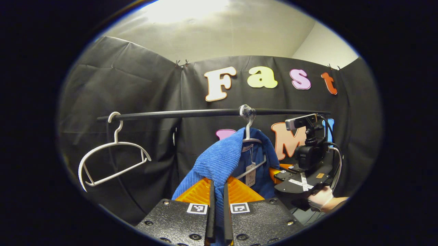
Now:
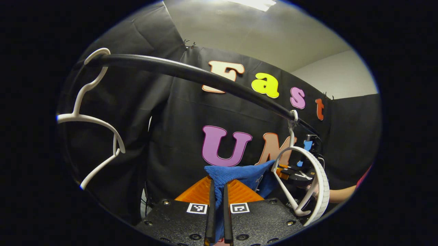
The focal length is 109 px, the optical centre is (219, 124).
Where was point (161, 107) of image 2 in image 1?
[178, 125]
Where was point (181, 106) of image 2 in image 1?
[194, 119]
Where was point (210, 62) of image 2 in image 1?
[205, 74]
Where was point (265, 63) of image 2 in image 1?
[254, 56]
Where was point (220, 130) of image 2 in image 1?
[230, 131]
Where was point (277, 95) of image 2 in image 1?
[275, 83]
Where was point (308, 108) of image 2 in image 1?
[316, 85]
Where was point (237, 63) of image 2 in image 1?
[228, 67]
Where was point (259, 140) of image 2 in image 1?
[269, 132]
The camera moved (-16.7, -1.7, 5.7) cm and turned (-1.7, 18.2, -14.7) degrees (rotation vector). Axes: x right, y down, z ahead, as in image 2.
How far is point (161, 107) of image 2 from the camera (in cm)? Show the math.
Match in image 1: (178, 125)
Lens distortion: too large to triangulate
Depth by eye ≈ 60.5 cm
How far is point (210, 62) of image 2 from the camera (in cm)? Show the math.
Match in image 1: (205, 74)
Lens distortion: too large to triangulate
Depth by eye ≈ 65.3 cm
